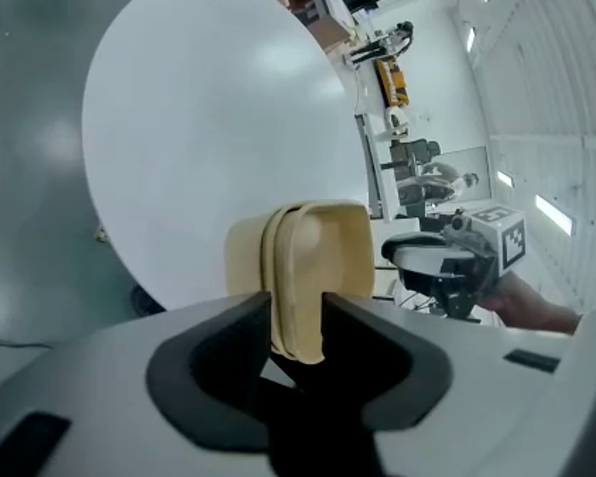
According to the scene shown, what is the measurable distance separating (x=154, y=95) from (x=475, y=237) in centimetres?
36.5

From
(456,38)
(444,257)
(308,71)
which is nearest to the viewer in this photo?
(444,257)

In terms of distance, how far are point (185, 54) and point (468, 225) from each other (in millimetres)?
375

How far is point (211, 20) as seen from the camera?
13.0cm

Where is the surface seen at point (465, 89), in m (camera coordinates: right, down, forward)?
(4.267, -3.476, 3.662)

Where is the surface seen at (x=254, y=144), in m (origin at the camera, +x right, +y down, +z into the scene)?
(-0.043, -0.092, 0.195)

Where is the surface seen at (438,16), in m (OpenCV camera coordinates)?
(3.579, -5.193, 2.860)

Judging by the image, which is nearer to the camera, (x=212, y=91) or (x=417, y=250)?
(x=212, y=91)

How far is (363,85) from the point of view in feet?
11.511

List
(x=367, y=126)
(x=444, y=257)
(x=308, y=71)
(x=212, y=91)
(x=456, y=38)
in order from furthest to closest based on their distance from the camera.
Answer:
(x=456, y=38) > (x=367, y=126) > (x=308, y=71) > (x=444, y=257) > (x=212, y=91)

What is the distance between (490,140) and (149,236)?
668.5 cm

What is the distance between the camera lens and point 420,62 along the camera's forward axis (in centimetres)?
383.8

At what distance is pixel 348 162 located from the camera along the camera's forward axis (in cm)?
38.4

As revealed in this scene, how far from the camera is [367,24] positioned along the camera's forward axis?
3517 mm

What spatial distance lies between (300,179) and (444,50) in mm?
6504

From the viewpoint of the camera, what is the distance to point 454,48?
125.82 inches

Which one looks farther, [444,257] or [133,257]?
[444,257]

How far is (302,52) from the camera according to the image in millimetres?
261

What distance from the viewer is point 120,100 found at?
0.092 m

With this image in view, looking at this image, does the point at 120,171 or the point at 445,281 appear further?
the point at 445,281

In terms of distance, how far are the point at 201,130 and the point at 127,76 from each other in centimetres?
6.8

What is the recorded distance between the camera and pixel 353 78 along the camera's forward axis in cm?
309.0

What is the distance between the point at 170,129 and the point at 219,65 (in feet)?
0.290
